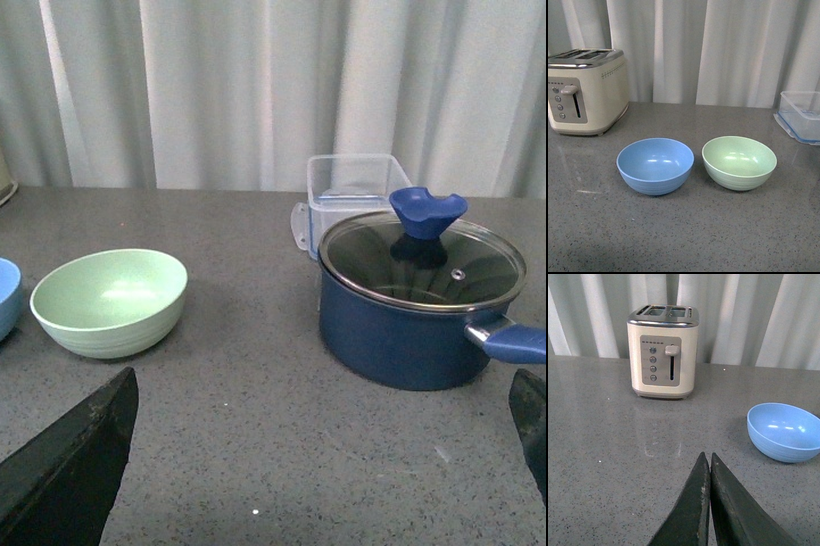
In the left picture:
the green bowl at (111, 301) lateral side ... Left
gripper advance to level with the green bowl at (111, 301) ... 0.310 m
